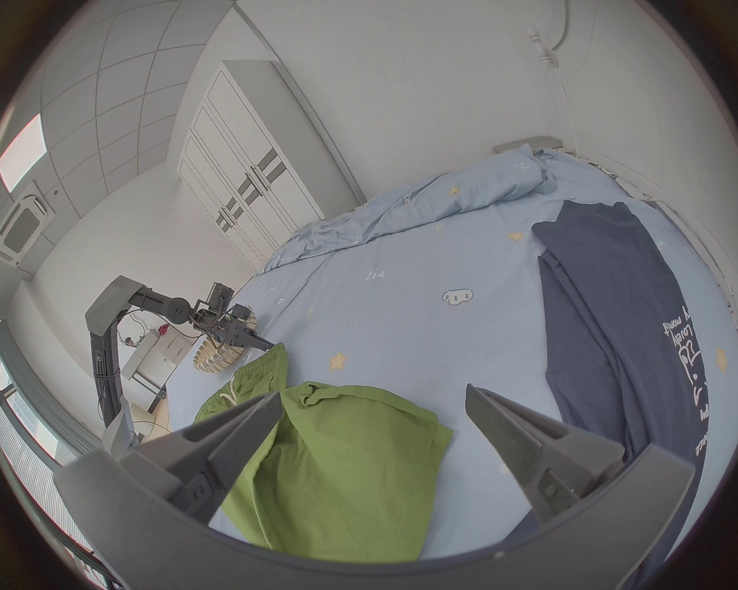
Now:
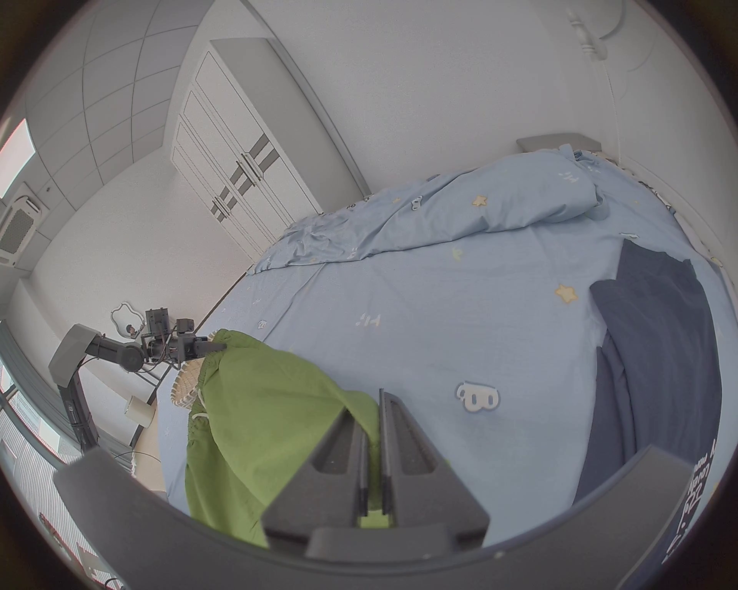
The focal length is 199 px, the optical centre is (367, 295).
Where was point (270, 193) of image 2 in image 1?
[276, 202]
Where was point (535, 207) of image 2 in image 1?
[494, 190]
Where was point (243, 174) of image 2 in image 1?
[251, 185]
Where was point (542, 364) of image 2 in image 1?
[499, 272]
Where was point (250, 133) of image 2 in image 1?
[260, 147]
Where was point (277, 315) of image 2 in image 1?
[295, 291]
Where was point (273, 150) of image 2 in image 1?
[281, 163]
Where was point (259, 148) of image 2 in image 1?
[267, 162]
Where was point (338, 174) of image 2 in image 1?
[337, 185]
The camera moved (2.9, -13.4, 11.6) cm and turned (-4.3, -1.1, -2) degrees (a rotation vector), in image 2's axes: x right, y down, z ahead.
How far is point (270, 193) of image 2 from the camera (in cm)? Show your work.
In image 1: (276, 202)
Lens distortion: too large to triangulate
Depth ≈ 128.1 cm
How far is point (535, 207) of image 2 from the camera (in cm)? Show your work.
In image 1: (494, 190)
Lens distortion: too large to triangulate
Depth ≈ 31.0 cm
